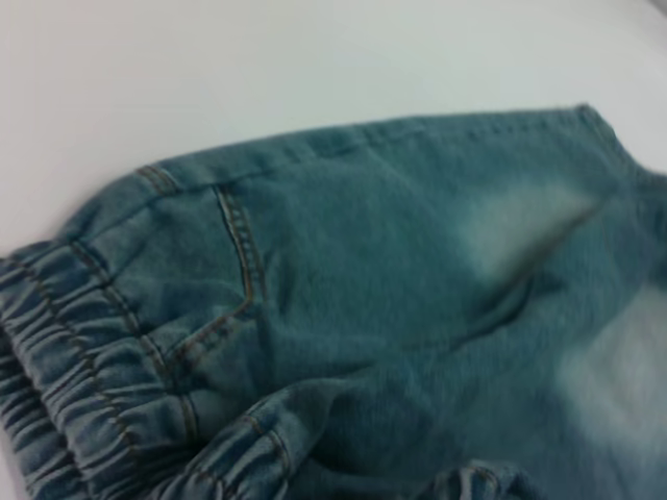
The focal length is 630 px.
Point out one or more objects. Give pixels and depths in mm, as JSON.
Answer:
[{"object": "waist", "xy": [63, 355], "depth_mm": 214}]

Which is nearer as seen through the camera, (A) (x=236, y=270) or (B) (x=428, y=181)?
(A) (x=236, y=270)

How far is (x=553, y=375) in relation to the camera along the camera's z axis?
313 millimetres

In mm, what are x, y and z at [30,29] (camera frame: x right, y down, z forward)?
(-147, -111, 320)

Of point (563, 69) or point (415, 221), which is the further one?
point (563, 69)

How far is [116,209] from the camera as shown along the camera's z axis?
261mm

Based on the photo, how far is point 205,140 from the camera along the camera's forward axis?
1.068 feet

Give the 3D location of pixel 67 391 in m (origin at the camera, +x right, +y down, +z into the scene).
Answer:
(-0.084, 0.045, 0.208)

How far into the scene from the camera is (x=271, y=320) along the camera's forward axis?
26.7 centimetres

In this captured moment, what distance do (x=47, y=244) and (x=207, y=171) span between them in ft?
0.278

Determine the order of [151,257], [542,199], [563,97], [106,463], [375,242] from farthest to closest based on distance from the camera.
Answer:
[563,97] > [542,199] > [375,242] > [151,257] > [106,463]

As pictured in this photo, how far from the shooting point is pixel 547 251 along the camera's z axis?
0.392 m

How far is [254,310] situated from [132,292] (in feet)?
0.164

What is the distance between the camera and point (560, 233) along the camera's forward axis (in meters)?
0.412

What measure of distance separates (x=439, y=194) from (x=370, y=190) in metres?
0.052

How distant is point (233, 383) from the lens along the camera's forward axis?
240 millimetres

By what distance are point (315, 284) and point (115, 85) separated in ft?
0.472

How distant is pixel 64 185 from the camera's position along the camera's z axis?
10.80 inches
